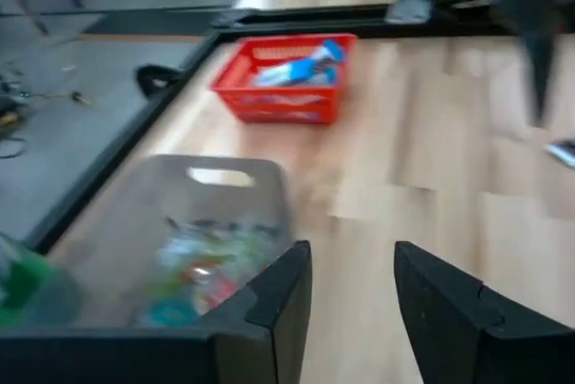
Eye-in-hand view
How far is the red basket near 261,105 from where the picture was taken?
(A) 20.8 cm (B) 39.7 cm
(B)
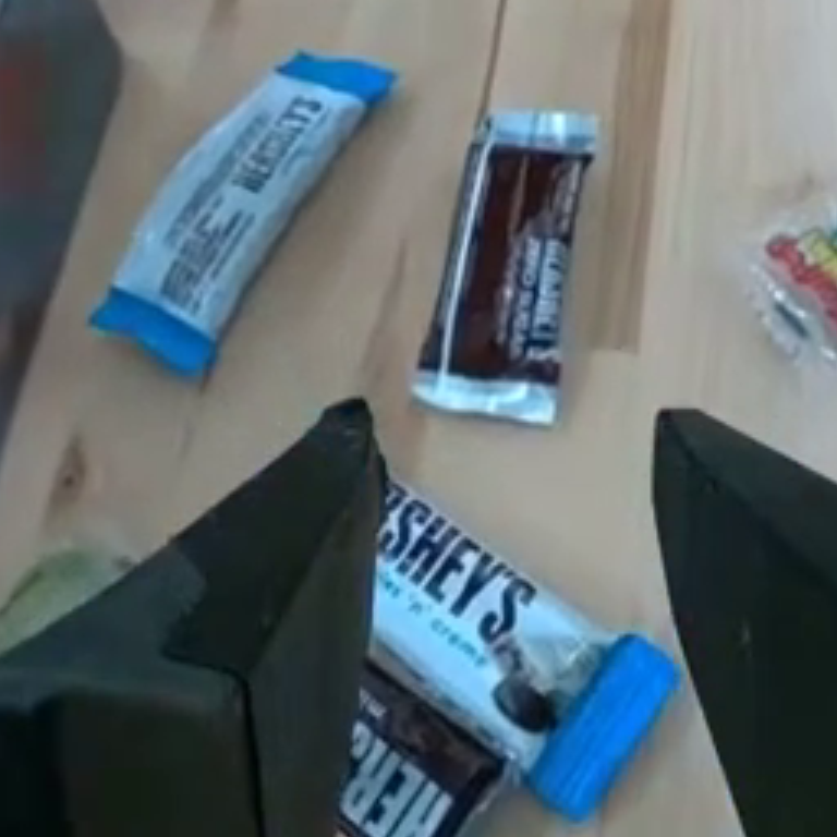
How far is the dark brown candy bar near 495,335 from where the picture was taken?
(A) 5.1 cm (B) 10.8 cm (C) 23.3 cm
(C)
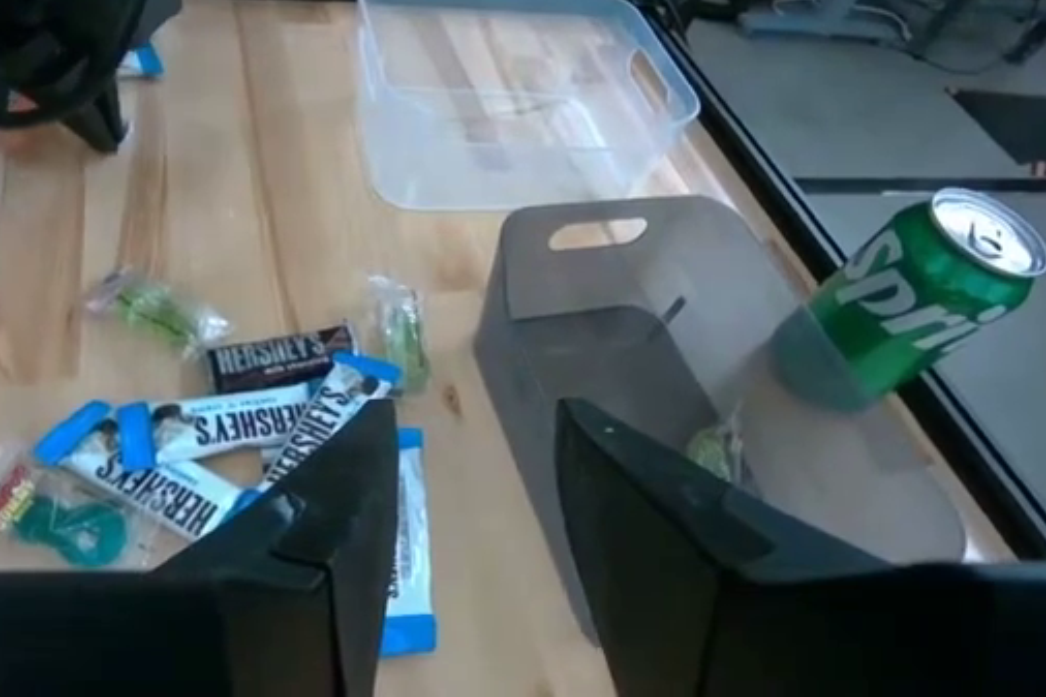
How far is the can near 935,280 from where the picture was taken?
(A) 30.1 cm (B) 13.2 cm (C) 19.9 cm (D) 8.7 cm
(A)
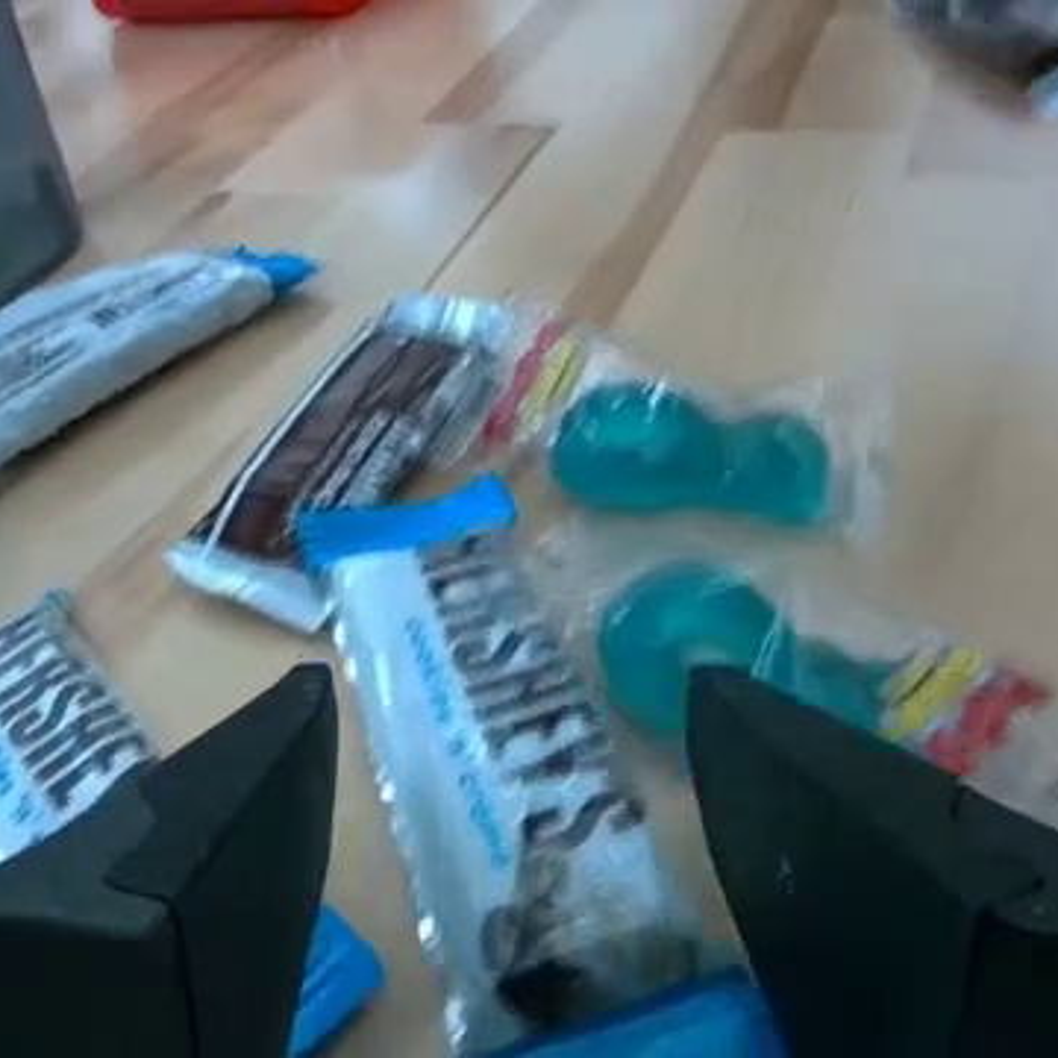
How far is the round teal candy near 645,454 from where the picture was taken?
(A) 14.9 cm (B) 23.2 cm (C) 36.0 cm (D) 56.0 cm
(A)
